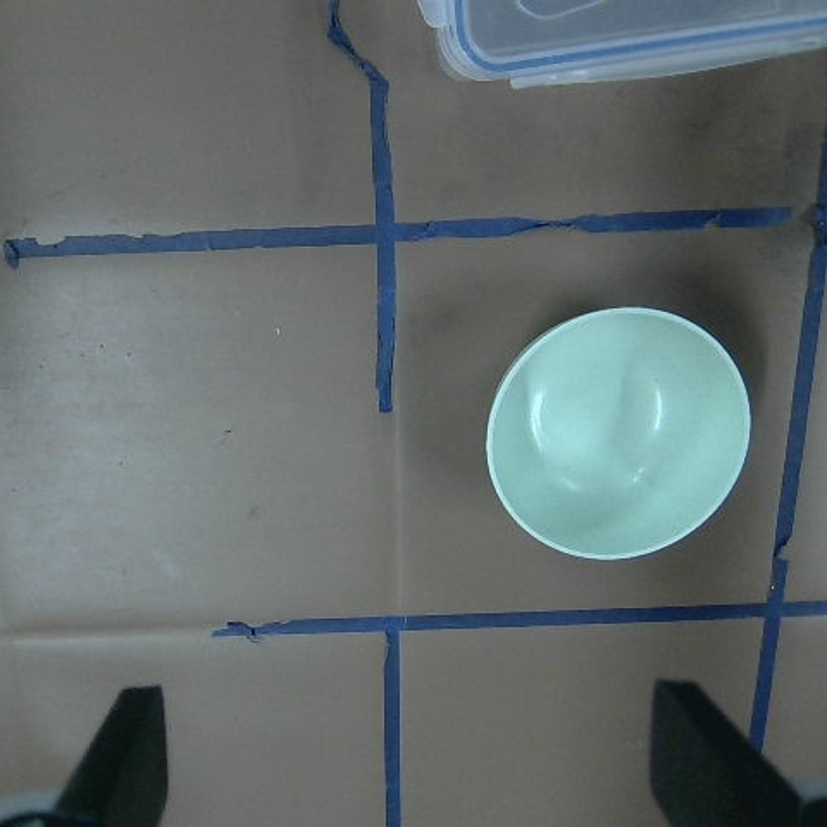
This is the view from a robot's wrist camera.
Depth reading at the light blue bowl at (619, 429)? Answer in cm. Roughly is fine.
46
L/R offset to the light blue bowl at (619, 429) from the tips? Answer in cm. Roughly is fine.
14 to the right
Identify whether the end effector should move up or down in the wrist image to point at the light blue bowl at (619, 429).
up
